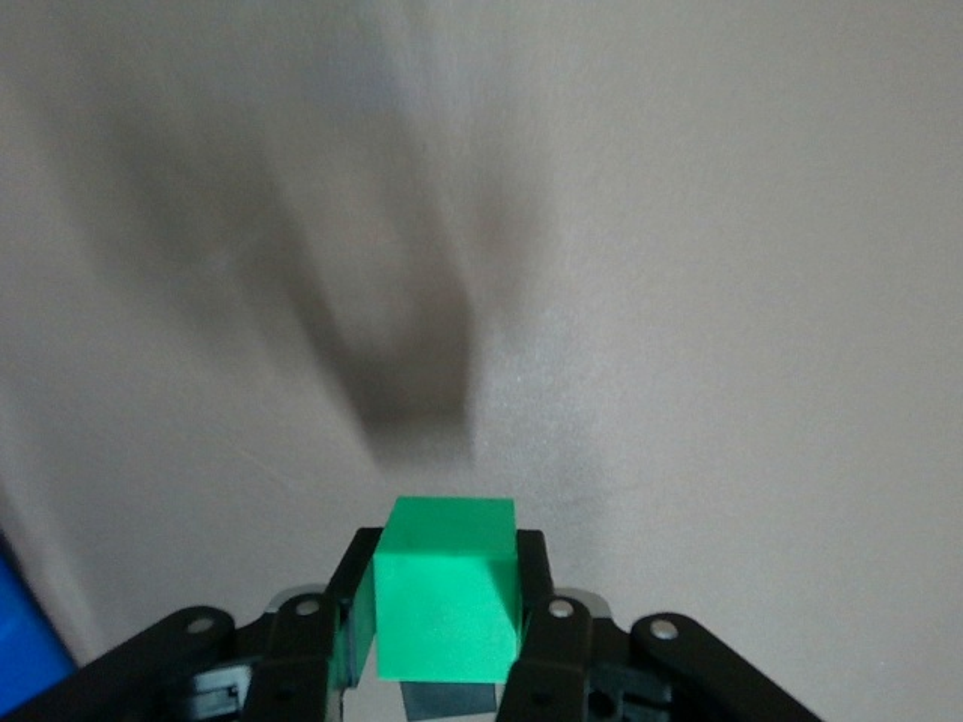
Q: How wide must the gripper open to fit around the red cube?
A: I don't see any red cube in this image.
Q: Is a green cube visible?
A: Yes
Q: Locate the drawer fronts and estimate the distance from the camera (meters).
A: I can't see the drawer fronts here.
